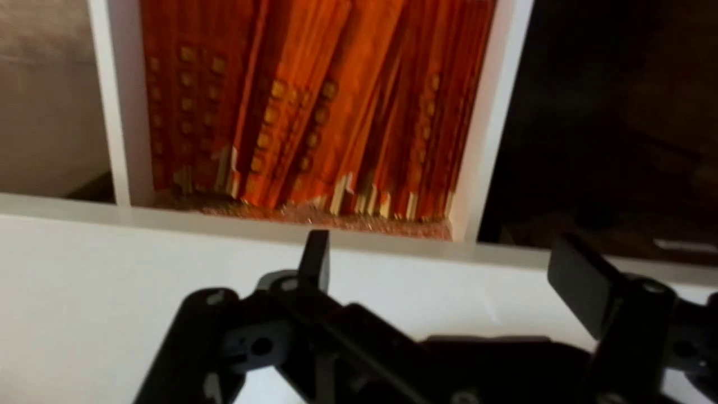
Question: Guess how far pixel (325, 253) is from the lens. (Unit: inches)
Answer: 5.5in

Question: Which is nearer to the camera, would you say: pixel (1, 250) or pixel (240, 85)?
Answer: pixel (1, 250)

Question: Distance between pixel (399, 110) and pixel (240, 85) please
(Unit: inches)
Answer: 6.4in

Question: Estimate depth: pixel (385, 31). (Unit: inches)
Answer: 15.2in

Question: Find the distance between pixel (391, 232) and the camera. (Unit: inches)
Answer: 18.2in

